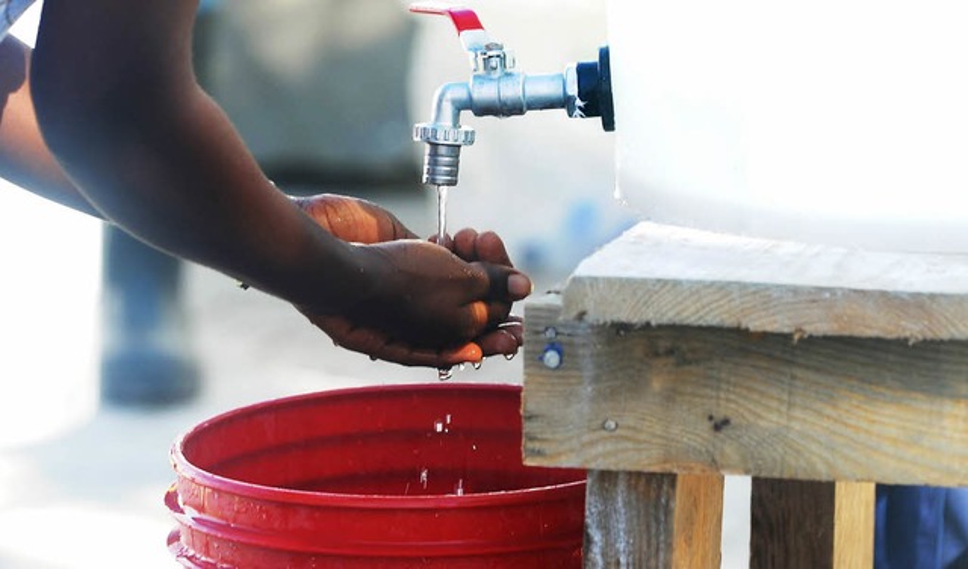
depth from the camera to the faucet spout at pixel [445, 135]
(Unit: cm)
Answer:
roughly 165 cm
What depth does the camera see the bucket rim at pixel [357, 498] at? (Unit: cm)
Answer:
roughly 147 cm
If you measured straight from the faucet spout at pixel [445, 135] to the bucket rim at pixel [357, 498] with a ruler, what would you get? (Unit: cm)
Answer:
roughly 30 cm
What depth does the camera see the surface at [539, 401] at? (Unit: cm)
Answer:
roughly 135 cm
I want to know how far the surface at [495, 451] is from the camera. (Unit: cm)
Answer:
roughly 180 cm
